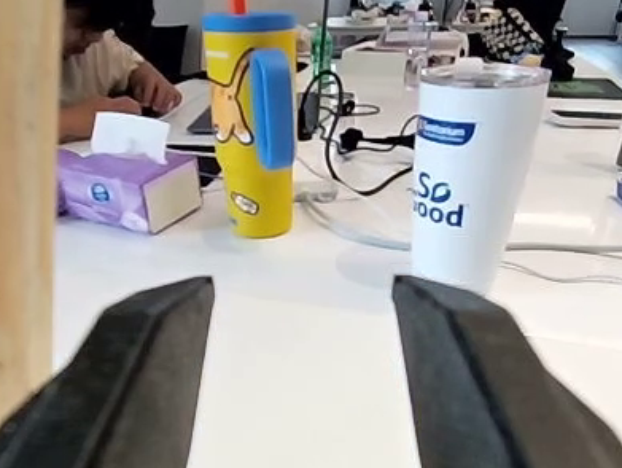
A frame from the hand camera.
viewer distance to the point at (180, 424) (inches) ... 3
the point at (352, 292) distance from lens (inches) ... 15
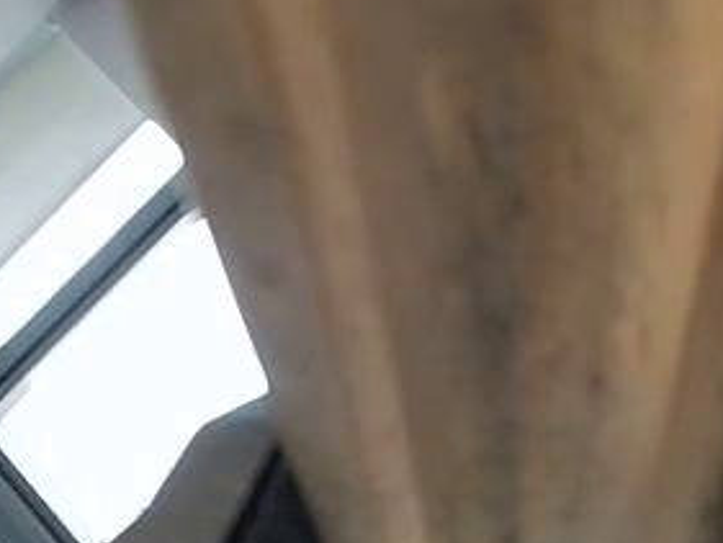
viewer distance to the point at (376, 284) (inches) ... 2
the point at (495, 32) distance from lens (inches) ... 2
